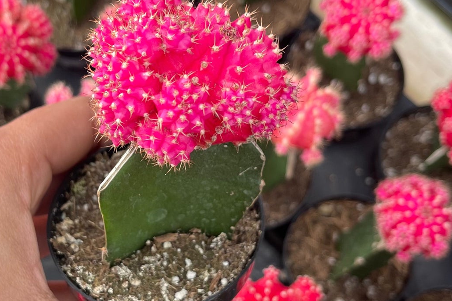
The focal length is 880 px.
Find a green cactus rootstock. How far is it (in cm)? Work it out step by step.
Position in the image: (178, 195)
Edge pixels: (103, 218), (262, 170)
Size in the image = √((262 - 103)² + (218 - 170)²) = 166 px
True size ≈ 4.8 cm
Distance from the camera = focal length · true size / size in the image = 880 · 4.8 / 166 = 25.4 cm
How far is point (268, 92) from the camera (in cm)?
23.1
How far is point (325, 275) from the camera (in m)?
0.38
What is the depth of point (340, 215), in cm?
39.0
